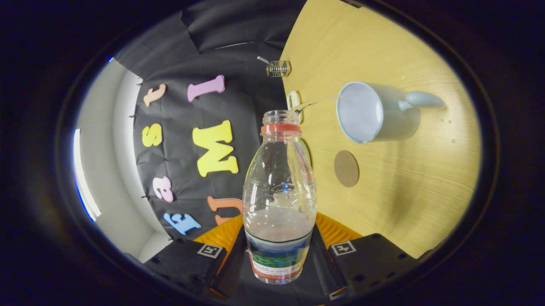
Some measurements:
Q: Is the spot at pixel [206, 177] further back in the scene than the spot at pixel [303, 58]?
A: Yep
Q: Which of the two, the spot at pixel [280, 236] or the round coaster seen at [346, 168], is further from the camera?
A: The round coaster seen at [346, 168]
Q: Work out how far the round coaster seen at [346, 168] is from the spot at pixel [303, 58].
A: ~51.9 centimetres
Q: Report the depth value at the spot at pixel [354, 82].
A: ~13.1 centimetres
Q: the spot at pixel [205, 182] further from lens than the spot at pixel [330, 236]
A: Yep
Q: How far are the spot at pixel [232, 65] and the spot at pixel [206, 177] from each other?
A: ~93.3 centimetres
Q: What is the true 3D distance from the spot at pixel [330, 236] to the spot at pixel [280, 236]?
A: ~3.8 centimetres
